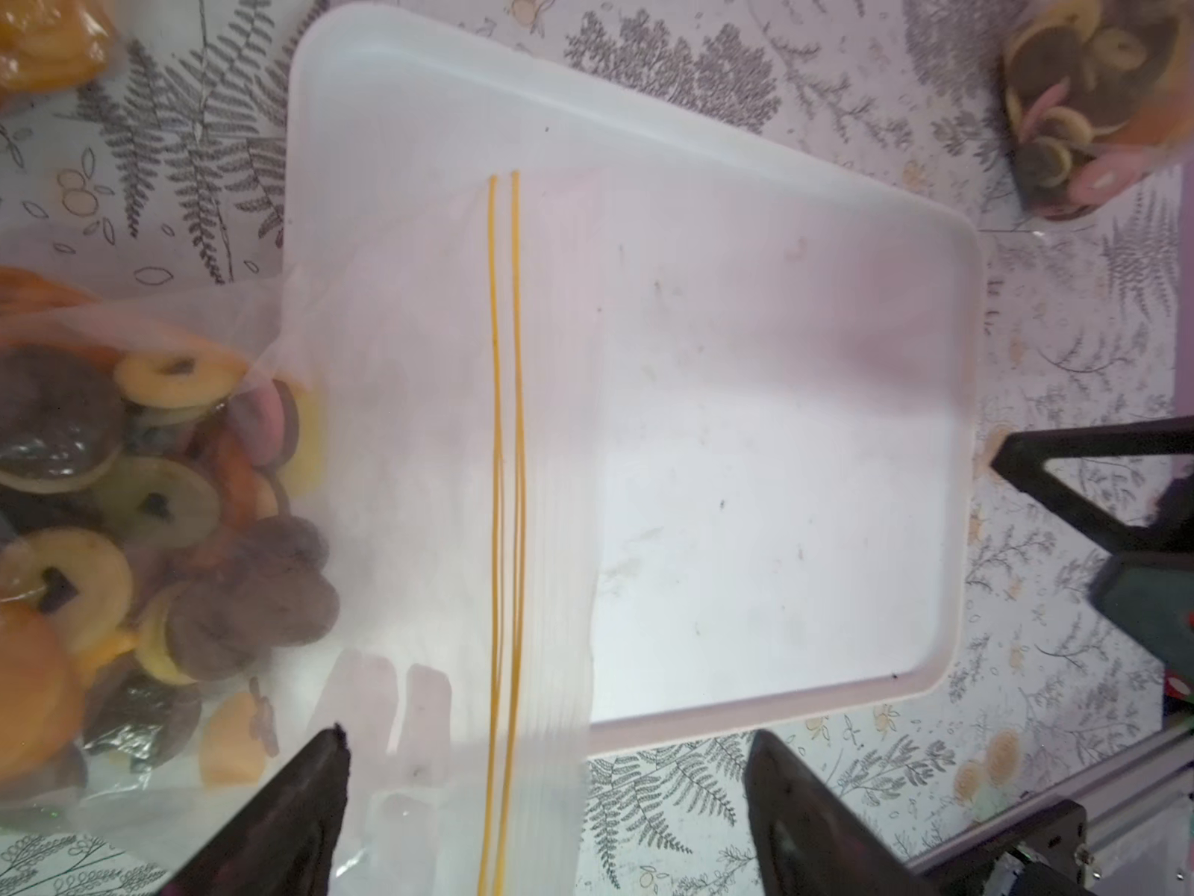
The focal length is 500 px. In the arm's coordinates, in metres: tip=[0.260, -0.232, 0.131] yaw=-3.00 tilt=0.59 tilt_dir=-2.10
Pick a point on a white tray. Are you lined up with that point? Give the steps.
White tray: pixel (795, 322)
Spot straight below the gripper: (442, 595)
Offset right in the image ~ 0.182 m
Offset up in the image ~ 0.116 m
Image right, in the arm's axes = (cos(yaw), sin(yaw)) = (cos(-3.00), sin(-3.00)) = (-0.990, -0.141)
Image up, in the arm's axes = (-sin(yaw), cos(yaw)) = (0.141, -0.990)
Move = offset right * image right + offset up * image up = 0.182 * (-0.990, -0.141) + 0.116 * (0.141, -0.990) = (-0.164, -0.141) m
New position = tip + move = (0.260, -0.232) + (-0.164, -0.141) = (0.096, -0.373) m
Length of the move = sqrt((-0.164)**2 + (-0.141)**2) = 0.216 m
Lined up (within 0.02 m)? 0.216 >= 0.02, so no
